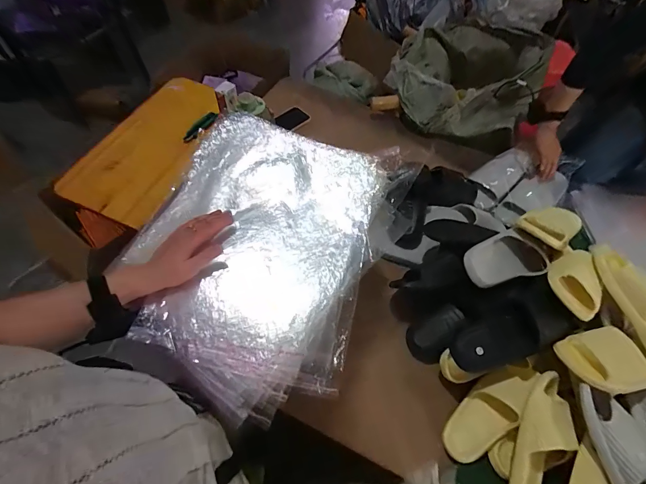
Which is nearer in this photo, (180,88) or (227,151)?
(227,151)

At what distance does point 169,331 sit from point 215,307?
0.070 metres

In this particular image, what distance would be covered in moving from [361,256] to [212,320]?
0.861 feet

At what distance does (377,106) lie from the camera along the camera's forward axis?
1.150m

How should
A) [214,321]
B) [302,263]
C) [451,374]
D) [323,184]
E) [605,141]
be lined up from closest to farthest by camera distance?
[214,321], [302,263], [323,184], [451,374], [605,141]

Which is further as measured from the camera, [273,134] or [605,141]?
[605,141]

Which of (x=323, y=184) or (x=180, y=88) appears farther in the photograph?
(x=180, y=88)

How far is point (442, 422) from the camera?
27.37 inches

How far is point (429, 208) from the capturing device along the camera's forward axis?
93.8 cm

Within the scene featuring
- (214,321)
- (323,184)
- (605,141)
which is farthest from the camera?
(605,141)

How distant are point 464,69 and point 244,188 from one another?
1202mm

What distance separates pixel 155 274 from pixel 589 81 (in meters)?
1.216

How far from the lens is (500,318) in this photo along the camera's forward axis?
64.2 centimetres

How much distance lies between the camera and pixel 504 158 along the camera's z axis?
1.022 m

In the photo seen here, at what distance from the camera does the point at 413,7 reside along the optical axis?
172.9 cm

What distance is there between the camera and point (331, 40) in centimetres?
243.1

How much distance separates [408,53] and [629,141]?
754 millimetres

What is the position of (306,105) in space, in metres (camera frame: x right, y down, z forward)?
(-0.057, -0.484, 1.164)

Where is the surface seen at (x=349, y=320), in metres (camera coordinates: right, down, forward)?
(0.043, 0.126, 0.529)

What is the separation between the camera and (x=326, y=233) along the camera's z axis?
0.584m

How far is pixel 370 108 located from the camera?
115.5cm

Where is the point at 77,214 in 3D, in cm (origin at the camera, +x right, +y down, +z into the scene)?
(-103.0, -11.6, 138.0)

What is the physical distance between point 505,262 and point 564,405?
288 mm
